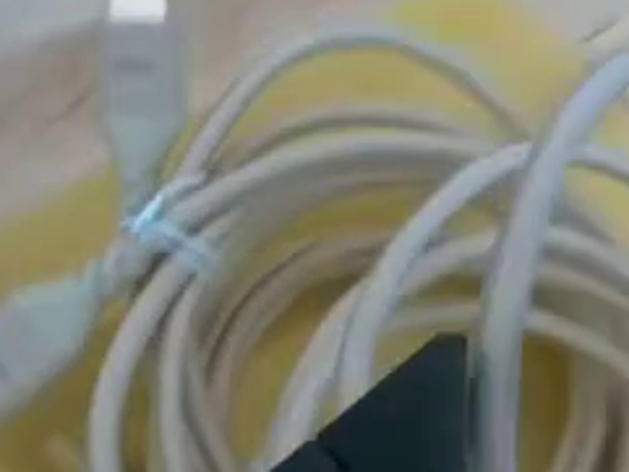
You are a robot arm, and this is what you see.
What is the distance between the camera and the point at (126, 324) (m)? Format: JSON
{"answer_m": 0.206}
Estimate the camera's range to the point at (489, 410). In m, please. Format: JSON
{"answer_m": 0.113}
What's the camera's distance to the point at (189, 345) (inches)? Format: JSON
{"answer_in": 8.4}
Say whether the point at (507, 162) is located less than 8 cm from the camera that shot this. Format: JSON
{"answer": false}
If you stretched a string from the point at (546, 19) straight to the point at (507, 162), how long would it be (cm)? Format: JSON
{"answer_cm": 14.7}
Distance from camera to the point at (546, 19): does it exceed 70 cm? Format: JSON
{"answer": false}
